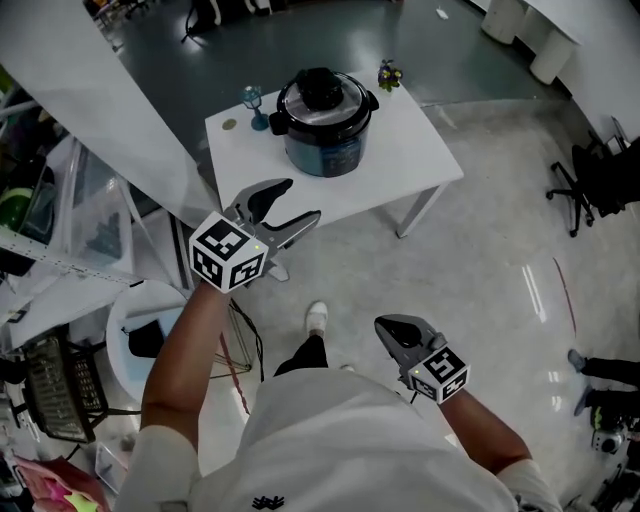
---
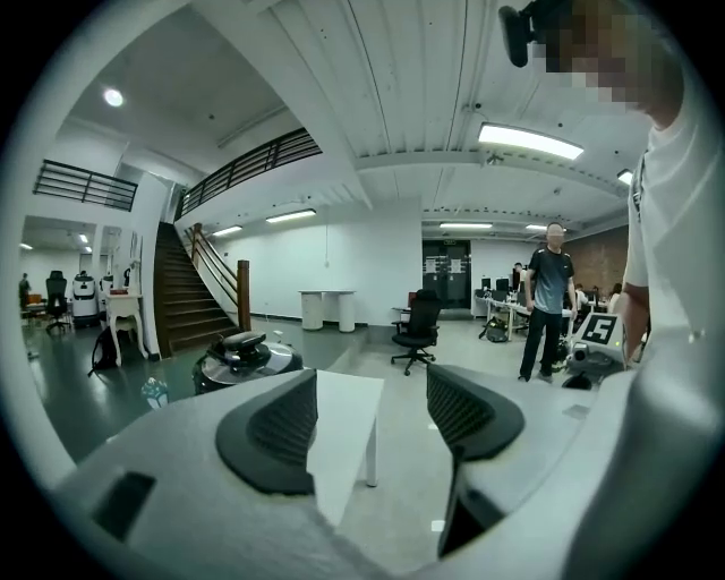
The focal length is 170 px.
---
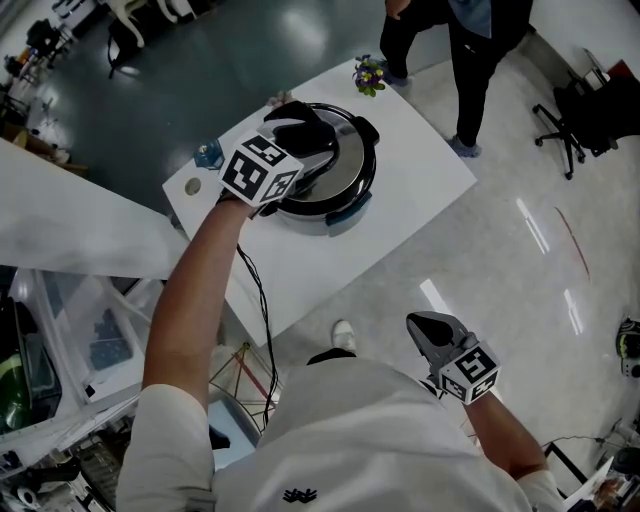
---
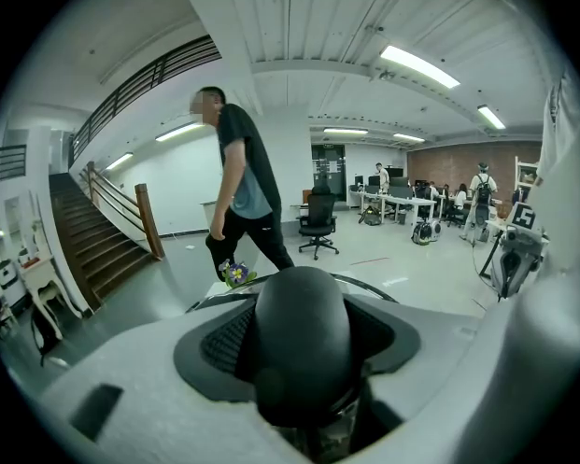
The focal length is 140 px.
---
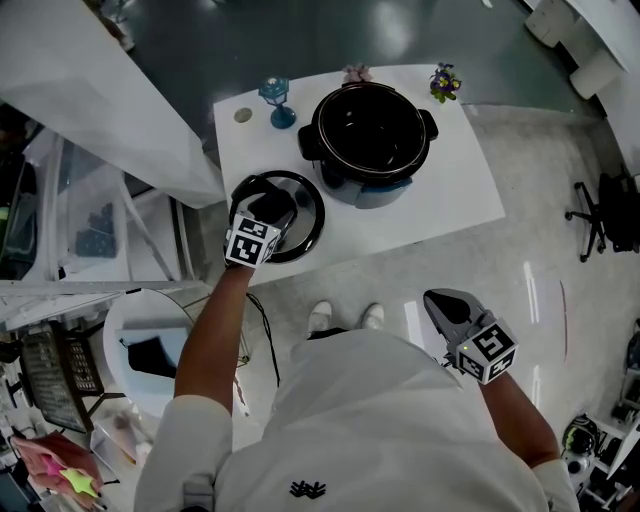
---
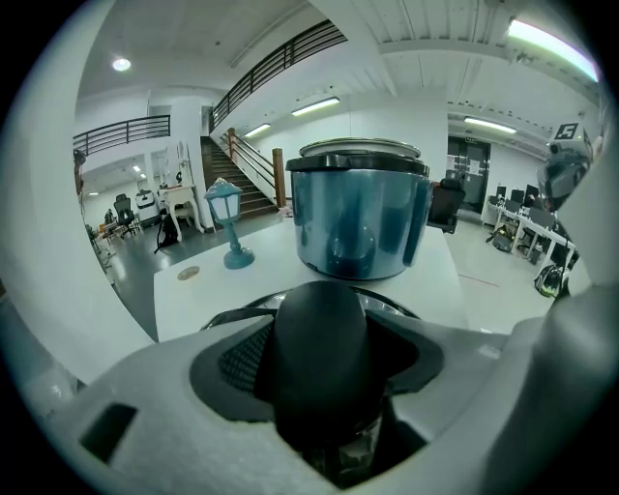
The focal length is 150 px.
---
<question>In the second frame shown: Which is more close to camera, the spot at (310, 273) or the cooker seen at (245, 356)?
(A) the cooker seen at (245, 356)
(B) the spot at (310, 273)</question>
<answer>A</answer>
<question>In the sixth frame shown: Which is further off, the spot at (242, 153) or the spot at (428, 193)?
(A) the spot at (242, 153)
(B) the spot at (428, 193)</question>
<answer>A</answer>
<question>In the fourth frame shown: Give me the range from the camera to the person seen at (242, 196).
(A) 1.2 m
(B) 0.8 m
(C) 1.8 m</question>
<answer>B</answer>
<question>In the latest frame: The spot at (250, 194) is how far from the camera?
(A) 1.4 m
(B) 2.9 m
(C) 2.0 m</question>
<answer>B</answer>
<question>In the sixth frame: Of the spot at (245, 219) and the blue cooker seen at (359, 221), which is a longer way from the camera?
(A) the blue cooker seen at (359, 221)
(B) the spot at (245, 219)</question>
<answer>B</answer>
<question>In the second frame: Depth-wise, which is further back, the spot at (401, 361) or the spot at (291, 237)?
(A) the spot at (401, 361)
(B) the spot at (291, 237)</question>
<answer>B</answer>
